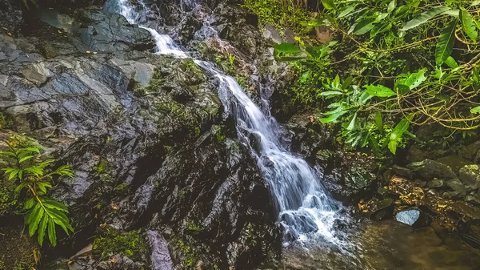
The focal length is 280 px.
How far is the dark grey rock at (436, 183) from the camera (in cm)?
601.2
